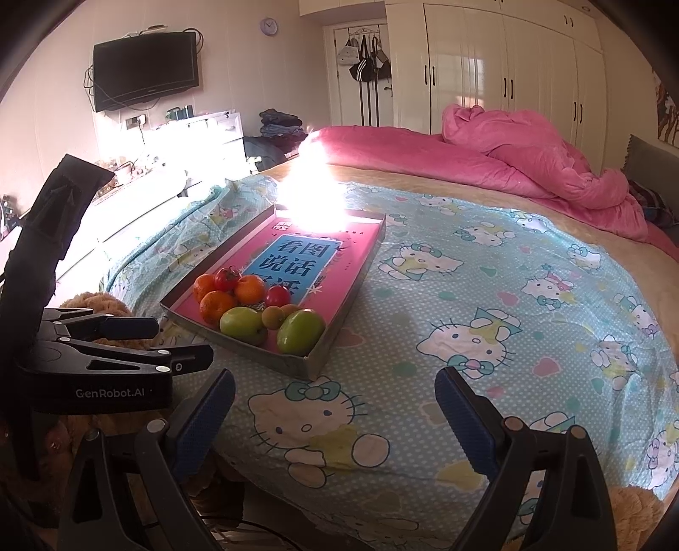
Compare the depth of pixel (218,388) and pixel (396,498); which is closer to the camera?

That's pixel (218,388).

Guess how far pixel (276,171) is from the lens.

Looks like 85.5 centimetres.

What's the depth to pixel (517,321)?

It's about 25.9 centimetres away.

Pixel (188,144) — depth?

Around 110.8 centimetres.

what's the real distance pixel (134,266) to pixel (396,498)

I'd say 56.4 centimetres.

